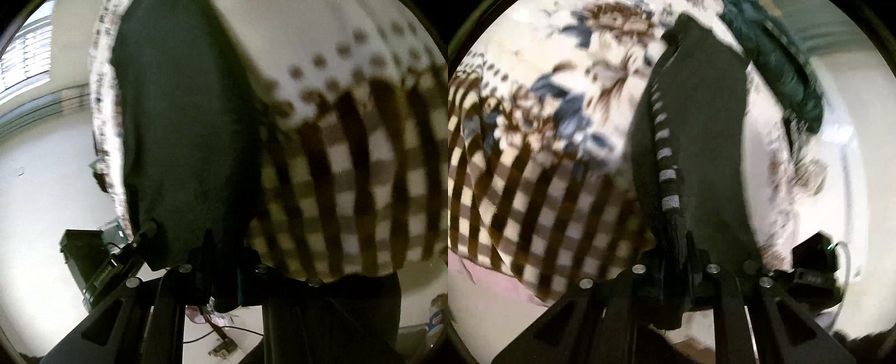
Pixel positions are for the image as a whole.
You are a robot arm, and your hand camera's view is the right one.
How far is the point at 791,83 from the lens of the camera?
0.481 m

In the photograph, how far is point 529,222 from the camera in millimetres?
125

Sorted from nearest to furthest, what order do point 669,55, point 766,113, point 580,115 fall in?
point 580,115
point 669,55
point 766,113

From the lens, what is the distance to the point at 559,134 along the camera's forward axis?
13.0 centimetres

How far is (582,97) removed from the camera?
142 mm

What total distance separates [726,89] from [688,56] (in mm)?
137

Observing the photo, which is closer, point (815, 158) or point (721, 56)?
point (721, 56)

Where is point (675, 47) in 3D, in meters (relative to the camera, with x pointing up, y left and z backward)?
(0.249, -0.004, -0.226)

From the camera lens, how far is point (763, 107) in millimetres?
514

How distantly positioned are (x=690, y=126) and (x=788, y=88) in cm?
63.4

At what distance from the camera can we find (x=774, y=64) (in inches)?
17.44

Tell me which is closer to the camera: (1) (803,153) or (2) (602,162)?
(2) (602,162)

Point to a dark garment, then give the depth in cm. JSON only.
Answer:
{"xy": [700, 126], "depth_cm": 27.5}

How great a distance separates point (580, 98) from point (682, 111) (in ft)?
0.481

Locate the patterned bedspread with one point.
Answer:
[532, 182]

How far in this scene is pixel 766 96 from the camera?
56.8 cm

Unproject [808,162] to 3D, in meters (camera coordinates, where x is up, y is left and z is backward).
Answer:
(0.127, -0.648, -0.625)

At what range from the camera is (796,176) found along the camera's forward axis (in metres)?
0.660

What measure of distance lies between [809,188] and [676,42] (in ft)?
2.635
